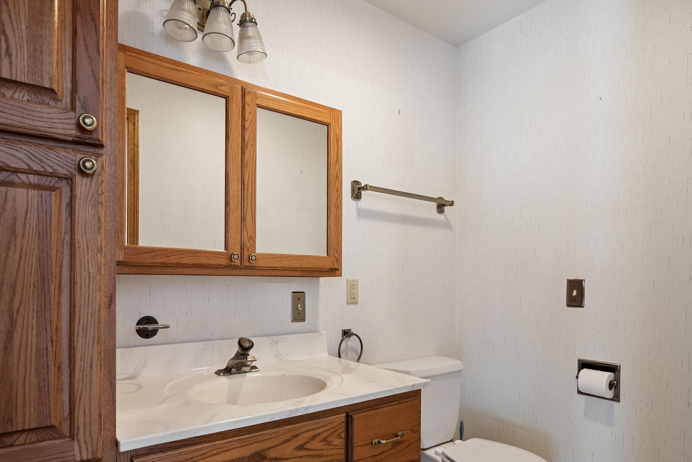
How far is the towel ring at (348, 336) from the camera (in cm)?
173.3
